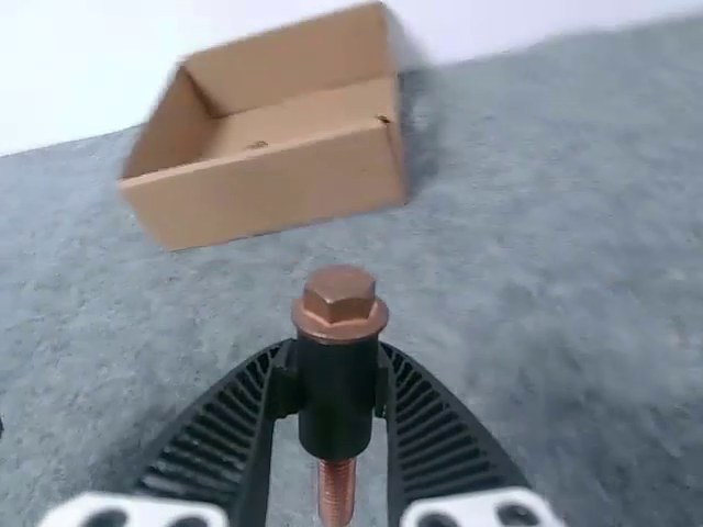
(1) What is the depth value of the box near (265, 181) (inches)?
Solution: 12.7
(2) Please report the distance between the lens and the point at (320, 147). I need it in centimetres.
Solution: 30.1
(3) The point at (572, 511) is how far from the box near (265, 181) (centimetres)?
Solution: 24.5
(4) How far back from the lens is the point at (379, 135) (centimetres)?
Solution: 29.4
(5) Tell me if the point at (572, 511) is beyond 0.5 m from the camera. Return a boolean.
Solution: False
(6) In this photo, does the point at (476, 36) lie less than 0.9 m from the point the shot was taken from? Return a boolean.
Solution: True
